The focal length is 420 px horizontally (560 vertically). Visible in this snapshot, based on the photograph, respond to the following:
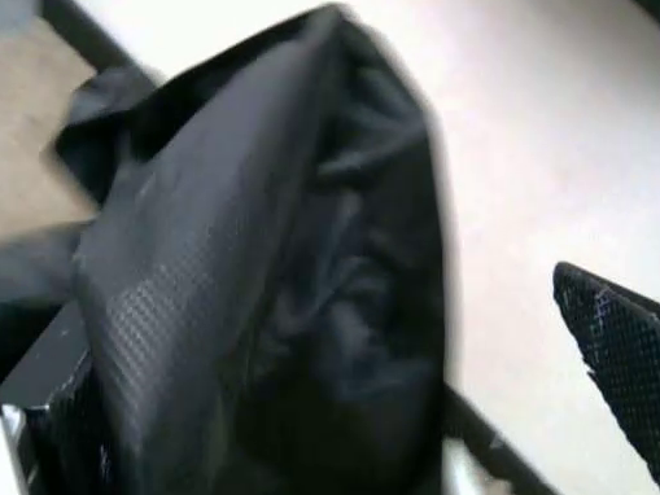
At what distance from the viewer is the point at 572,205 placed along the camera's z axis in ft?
1.282

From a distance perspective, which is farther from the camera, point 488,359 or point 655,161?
point 488,359

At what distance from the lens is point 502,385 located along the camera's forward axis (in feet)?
1.661

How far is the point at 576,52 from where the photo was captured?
1.130 ft

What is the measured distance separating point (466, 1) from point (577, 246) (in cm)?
19.9

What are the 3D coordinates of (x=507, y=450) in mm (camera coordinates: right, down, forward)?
(228, 197, 546)

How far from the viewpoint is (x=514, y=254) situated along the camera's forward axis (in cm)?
43.4

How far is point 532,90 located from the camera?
1.211ft

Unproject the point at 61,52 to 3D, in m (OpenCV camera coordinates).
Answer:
(-0.384, -0.209, 0.585)

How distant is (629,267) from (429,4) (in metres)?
0.254

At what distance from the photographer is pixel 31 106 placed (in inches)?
20.65

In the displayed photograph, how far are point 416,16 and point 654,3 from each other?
6.82 inches

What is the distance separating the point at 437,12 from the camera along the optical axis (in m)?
0.378

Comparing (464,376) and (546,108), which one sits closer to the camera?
(546,108)

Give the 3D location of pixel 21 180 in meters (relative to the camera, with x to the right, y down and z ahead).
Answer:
(-0.361, -0.059, 0.475)

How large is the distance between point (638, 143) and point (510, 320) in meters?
0.179

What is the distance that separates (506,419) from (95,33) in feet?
2.187

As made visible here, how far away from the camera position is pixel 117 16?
0.549m

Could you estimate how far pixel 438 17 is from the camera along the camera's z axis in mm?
380

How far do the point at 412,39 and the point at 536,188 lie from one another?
15.5cm
